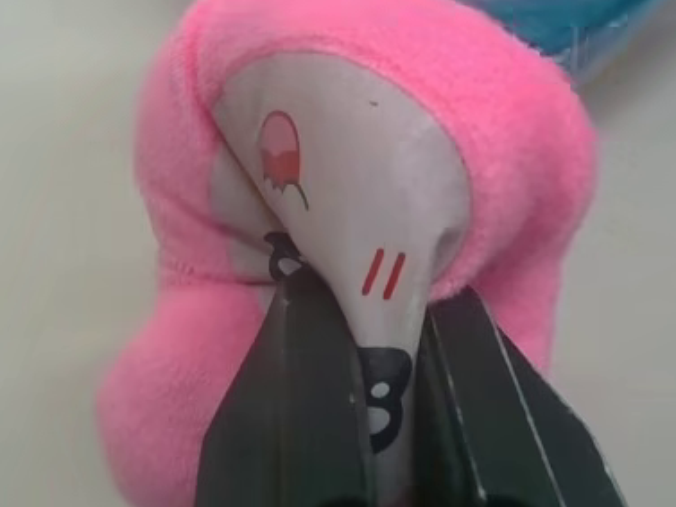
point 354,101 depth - 3.1 in
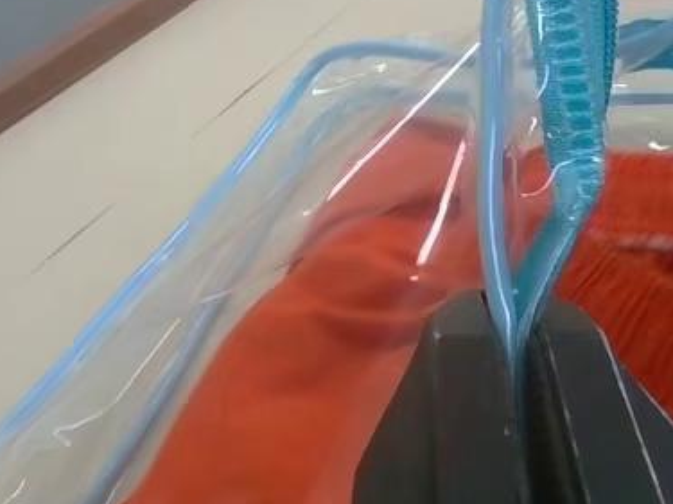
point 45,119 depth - 13.8 in
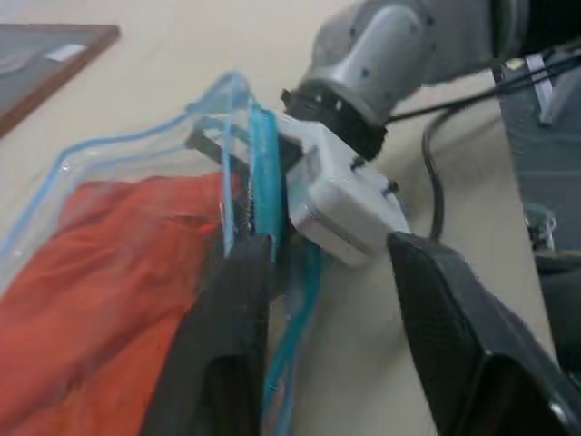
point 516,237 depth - 8.8 in
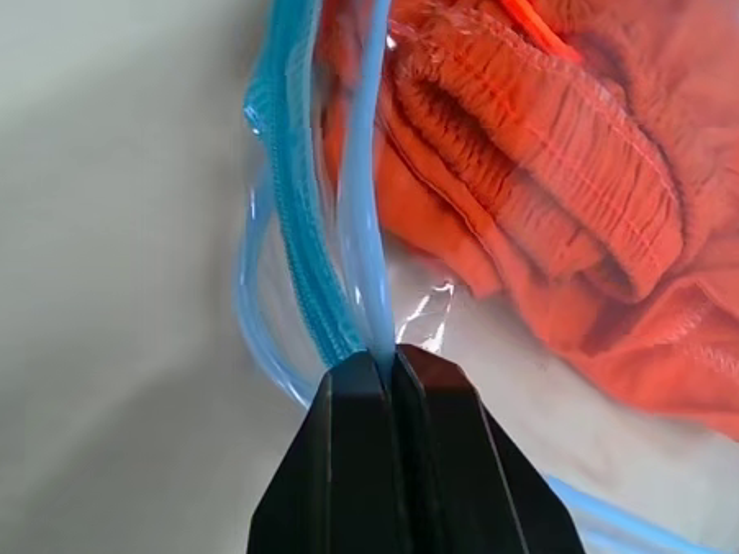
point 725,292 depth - 7.0 in
